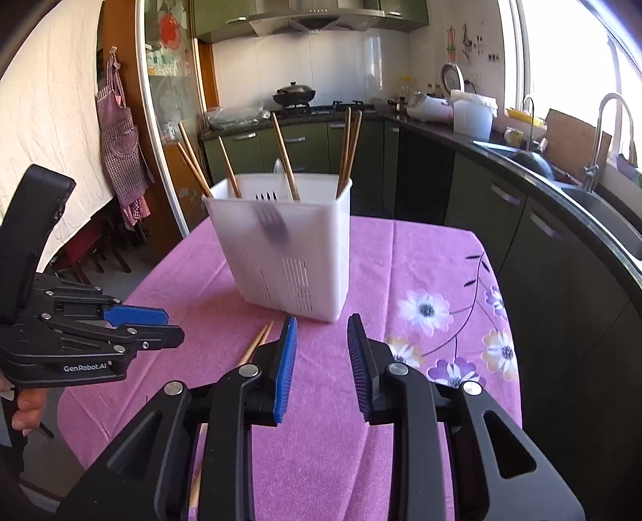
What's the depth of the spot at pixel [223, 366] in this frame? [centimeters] About 25.0 cm.
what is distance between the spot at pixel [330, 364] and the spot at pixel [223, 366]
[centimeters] About 12.1 cm.
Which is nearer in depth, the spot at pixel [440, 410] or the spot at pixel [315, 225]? The spot at pixel [440, 410].
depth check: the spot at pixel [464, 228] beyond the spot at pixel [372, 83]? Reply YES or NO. NO.
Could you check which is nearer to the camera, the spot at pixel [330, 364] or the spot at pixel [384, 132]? The spot at pixel [330, 364].
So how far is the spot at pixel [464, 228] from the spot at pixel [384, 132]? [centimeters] About 106.4 cm.
